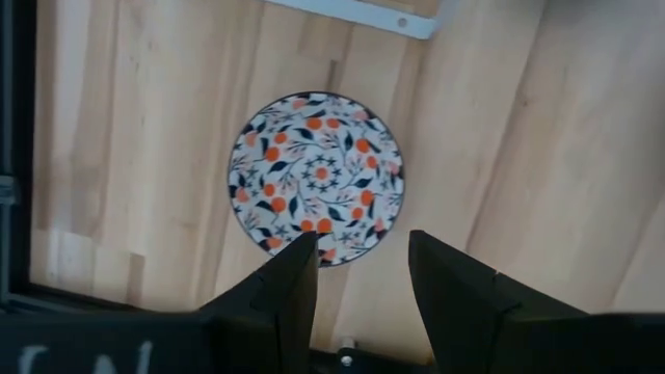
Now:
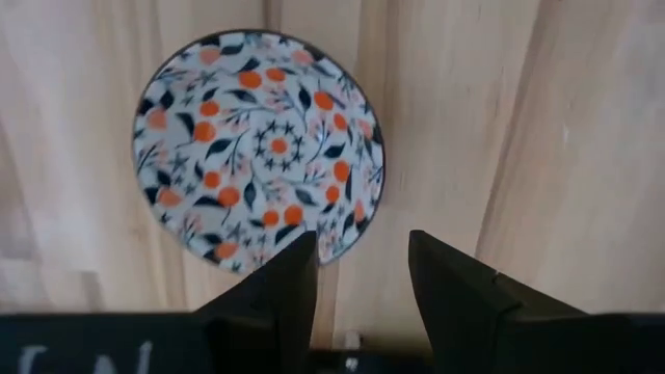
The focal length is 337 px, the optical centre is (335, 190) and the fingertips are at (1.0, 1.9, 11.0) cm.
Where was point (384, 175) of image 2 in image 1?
[402, 200]
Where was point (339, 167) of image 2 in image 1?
[365, 195]
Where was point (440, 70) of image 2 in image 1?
[444, 137]
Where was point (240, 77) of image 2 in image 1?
[308, 120]
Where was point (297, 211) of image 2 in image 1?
[328, 223]
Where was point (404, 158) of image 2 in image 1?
[413, 195]
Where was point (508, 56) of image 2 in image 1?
[491, 135]
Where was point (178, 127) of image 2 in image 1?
[259, 147]
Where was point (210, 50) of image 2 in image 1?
[300, 101]
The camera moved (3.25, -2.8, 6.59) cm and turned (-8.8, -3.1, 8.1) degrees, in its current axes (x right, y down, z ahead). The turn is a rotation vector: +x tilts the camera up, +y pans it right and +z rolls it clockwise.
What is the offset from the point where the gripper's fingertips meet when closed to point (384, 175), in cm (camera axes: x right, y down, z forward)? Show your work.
Same point in image 1: (402, 200)
Lens distortion: small
With the camera's turn undone = (402, 200) rotated by (8.8, 3.1, -8.1) degrees = (419, 137)
Parallax in y = 137 - 175 = -38 px
Pixels from centre = 137 - 190 = -53 px
Depth = (focal length × move down - pixels from centre × move ahead) / parallax = (337 × (-2.8) - (-53) × 6.59) / (-38) = (-943.6 - (-349.27)) / (-38) = -594.33 / (-38) = 15.6 cm
Right of the camera = (x - centre x) × depth / focal length = (384 - 335) × 15.6 / 337 = 2.3 cm
Down from the camera = (y - centre y) × depth / focal length = (175 - 190) × 15.6 / 337 = -0.7 cm
Offset = (right, down, depth) - fingertips = (2.3, -0.7, 15.6) - (1.0, 1.9, 11.0) = (1.3, -2.6, 4.6) cm
Between the fingers? no
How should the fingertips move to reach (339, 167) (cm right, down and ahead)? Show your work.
Same point in image 1: (365, 195)
Lens distortion: small
With the camera's turn undone = (365, 195) rotated by (8.8, 3.1, -8.1) degrees = (381, 137)
Parallax in x = 381 - 339 = 42 px
Pixels from centre = 381 - 335 = 46 px
Depth = (focal length × move right - pixels from centre × move ahead) / parallax = (337 × 3.25 - 46 × 6.59) / 42 = (1095.25 - 303.14) / 42 = 792.11 / 42 = 18.9 cm
Right of the camera = (x - centre x) × depth / focal length = (339 - 335) × 18.9 / 337 = 0.2 cm
Down from the camera = (y - centre y) × depth / focal length = (167 - 190) × 18.9 / 337 = -1.3 cm
Offset = (right, down, depth) - fingertips = (0.2, -1.3, 18.9) - (1.0, 1.9, 11.0) = (-0.8, -3.2, 7.9) cm
Between the fingers? no
